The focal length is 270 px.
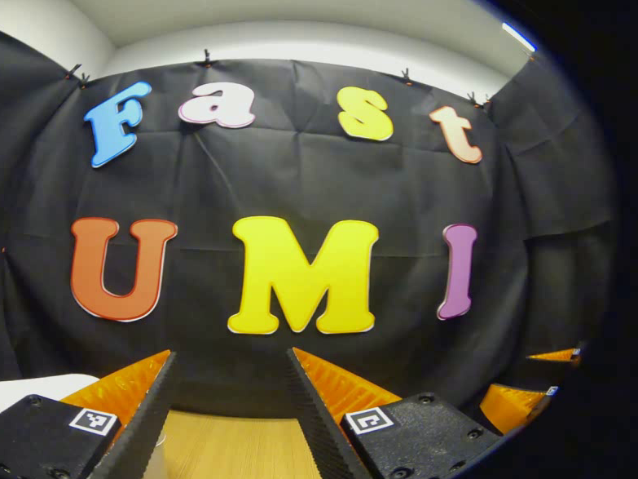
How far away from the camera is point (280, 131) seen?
2.045 ft

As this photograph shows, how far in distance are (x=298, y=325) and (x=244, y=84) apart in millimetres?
768

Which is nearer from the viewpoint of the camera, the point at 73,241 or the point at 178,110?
the point at 73,241

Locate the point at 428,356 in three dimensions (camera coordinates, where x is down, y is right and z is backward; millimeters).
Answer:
(333, 318, -593)

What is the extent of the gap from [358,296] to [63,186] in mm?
855

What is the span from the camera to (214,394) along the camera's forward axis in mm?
463

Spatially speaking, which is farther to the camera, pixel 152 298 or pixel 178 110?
pixel 178 110

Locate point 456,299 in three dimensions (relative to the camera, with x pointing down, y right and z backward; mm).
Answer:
(170, 385, -620)

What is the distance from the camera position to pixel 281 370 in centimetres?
50.6

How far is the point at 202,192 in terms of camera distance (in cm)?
54.8

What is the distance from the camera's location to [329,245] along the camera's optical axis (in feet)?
1.904

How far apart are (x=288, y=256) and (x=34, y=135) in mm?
919

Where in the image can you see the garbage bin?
(39, 391)

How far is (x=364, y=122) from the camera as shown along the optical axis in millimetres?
683

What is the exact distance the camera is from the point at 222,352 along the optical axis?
0.485m

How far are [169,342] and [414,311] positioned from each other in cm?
57.5

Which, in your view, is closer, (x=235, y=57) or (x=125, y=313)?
(x=125, y=313)

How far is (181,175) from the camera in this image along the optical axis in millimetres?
546
